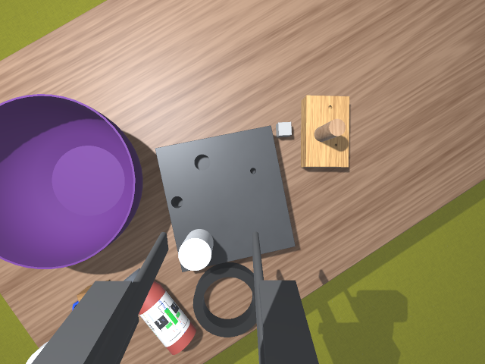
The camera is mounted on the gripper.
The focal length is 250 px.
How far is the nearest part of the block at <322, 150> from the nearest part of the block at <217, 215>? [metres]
approximately 0.042 metres
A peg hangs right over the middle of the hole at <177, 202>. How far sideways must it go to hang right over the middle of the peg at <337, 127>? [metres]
approximately 0.229 metres
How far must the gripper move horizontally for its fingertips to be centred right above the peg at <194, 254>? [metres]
approximately 0.064 metres
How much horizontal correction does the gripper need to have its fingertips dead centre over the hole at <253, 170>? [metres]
approximately 0.063 metres
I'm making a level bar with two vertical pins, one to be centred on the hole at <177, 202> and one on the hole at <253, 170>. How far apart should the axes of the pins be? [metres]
approximately 0.113 metres
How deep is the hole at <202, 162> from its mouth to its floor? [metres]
approximately 0.013 metres
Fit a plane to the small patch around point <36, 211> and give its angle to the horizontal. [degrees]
approximately 48°
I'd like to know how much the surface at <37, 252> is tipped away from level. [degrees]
approximately 79°
